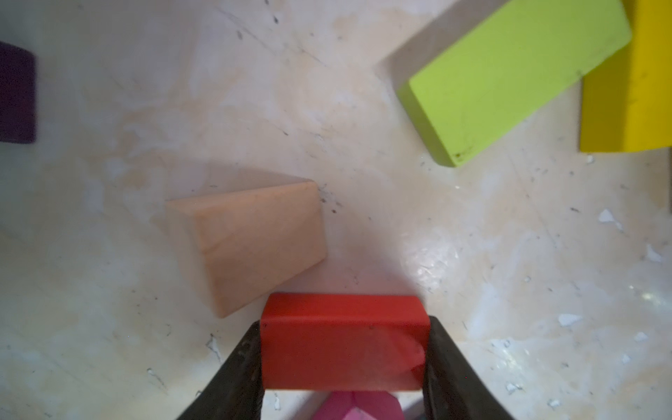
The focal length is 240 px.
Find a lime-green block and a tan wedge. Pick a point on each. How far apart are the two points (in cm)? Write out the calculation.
Lime-green block: at (517, 76), depth: about 6.8 cm
Tan wedge: at (251, 244), depth: about 6.9 cm
Difference across the image: about 9.0 cm
Depth difference = 6.9 - 6.8 = 0.1 cm
Straight-line distance = sqrt(difference across the image^2 + depth difference^2) = sqrt(9.0^2 + 0.1^2) = 9.0 cm
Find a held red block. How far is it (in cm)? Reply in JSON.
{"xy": [342, 345], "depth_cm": 8.3}
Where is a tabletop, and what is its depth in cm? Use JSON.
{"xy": [473, 272], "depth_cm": 9.6}
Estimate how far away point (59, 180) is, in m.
0.085
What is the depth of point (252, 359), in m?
0.079
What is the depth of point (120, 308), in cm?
9.4
